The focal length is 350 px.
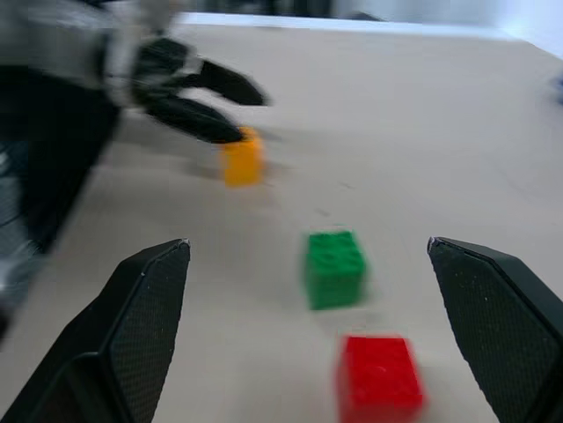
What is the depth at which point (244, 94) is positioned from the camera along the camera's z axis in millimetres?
309

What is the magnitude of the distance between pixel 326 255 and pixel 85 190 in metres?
0.177

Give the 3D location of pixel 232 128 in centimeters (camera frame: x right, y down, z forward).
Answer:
(-3.0, -5.7, 23.9)

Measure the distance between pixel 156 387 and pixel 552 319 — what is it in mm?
77

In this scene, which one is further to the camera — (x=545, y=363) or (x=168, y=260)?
(x=168, y=260)

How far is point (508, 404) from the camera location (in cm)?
6.7

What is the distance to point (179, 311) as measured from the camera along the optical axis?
9.0 centimetres

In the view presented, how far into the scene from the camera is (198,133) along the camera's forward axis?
0.244 m

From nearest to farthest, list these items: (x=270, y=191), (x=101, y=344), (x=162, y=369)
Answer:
1. (x=101, y=344)
2. (x=162, y=369)
3. (x=270, y=191)

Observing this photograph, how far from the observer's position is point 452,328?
0.089 metres

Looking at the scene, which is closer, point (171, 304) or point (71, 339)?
point (71, 339)

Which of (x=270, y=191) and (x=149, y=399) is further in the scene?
(x=270, y=191)

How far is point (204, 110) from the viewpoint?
9.56 inches

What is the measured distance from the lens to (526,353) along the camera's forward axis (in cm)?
6.3

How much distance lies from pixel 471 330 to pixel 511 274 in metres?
0.018

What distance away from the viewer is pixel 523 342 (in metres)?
0.064

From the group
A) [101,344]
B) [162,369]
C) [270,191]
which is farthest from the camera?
[270,191]

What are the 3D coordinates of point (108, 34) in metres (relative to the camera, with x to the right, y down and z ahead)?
(-0.111, -0.117, 0.227)

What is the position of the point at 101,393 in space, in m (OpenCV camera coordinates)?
(-0.029, 0.030, 0.057)

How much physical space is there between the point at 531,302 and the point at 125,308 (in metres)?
0.074

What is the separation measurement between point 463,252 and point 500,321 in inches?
0.69

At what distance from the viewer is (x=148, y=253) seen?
7.8 centimetres
